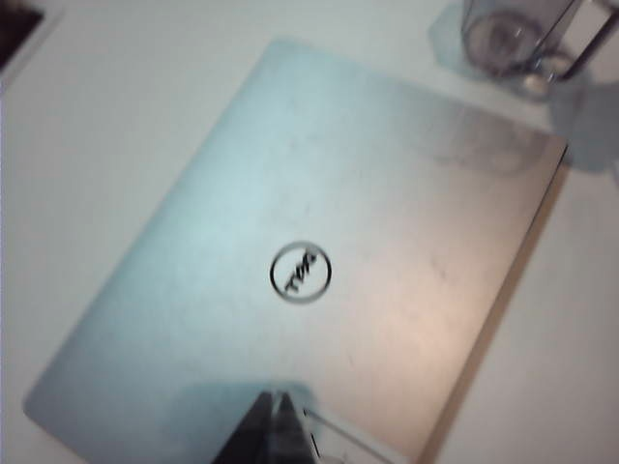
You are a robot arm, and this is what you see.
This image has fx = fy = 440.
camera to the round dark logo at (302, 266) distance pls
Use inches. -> It's 11.1 inches away.
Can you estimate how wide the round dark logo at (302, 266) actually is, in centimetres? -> My estimate is 4.0 centimetres.
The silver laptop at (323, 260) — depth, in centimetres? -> About 28.3 centimetres.
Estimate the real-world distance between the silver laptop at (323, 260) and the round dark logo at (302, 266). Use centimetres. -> 1.4 centimetres or so.
